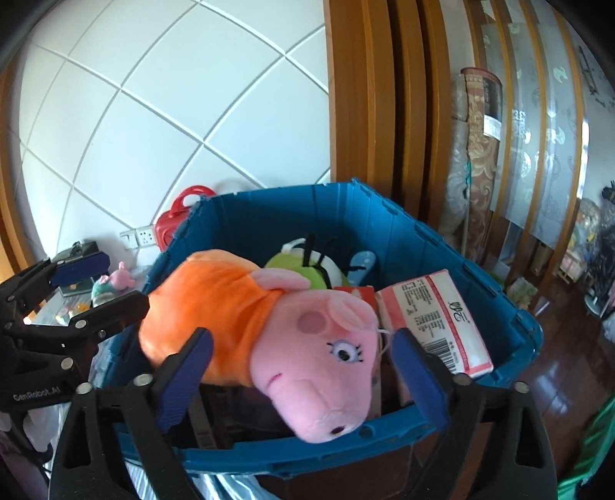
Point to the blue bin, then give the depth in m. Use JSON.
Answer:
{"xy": [496, 288], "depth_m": 0.193}

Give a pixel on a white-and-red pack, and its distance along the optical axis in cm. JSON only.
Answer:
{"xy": [434, 319], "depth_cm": 17.1}

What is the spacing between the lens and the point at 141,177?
66.2cm

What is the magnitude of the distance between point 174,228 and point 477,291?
733 millimetres

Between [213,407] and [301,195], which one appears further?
[301,195]

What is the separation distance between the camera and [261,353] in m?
0.131

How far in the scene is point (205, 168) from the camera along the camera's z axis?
72.1 centimetres

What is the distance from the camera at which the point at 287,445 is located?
0.107 m

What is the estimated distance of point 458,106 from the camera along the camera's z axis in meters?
0.671

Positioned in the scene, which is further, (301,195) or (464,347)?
(301,195)

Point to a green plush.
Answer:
(309,270)

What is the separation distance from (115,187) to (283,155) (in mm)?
648

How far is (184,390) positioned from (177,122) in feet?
2.721

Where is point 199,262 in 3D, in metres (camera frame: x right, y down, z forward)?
(-0.083, 0.000, 0.178)

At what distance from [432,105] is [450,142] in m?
0.171

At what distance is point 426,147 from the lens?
74.0 cm

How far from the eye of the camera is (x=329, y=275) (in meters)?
0.248

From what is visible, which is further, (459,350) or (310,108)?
(310,108)

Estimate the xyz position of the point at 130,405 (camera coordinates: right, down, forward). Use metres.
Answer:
(-0.056, 0.046, 0.051)

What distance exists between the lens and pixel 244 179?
778 millimetres
